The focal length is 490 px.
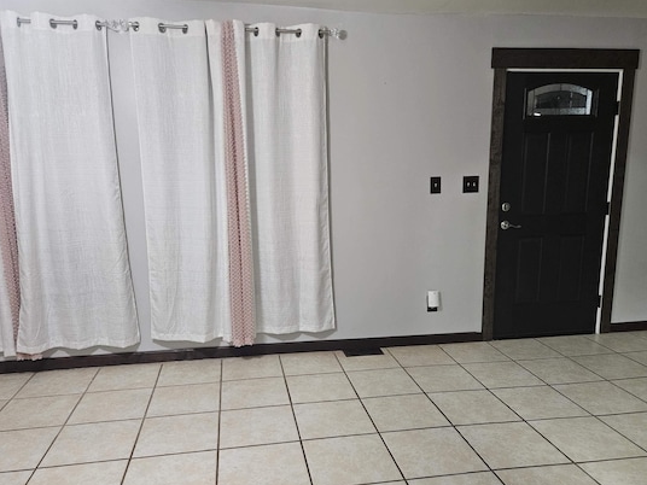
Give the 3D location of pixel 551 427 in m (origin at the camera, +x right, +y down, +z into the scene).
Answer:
(1.18, 0.96, 2.50)

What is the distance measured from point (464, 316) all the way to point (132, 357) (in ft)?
8.11

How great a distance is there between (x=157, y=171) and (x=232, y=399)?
152 centimetres

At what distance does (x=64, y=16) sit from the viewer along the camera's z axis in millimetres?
2984

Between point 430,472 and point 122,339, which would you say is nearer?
point 430,472

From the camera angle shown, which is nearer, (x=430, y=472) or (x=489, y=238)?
(x=430, y=472)

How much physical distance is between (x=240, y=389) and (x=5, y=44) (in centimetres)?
249

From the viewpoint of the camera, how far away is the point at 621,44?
12.0 feet

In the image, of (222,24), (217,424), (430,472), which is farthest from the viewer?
(222,24)

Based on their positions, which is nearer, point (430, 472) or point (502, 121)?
point (430, 472)

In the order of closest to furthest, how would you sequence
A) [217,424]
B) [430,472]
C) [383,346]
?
[430,472]
[217,424]
[383,346]

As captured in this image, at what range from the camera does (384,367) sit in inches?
130

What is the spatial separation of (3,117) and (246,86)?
149cm

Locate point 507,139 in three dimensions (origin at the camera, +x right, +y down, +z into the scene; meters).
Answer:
(1.34, -0.75, 3.60)

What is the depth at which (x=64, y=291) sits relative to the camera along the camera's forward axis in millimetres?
3163

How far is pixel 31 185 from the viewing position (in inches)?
119

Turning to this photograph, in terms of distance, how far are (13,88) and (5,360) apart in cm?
175

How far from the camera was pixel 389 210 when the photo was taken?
355cm

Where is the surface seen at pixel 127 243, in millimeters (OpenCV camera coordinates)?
(-1310, 6, 3241)

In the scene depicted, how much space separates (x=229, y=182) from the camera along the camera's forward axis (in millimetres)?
3211

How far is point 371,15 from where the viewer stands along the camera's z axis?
11.0 feet

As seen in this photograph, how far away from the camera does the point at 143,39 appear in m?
3.05

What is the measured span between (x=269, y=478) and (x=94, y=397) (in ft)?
4.55
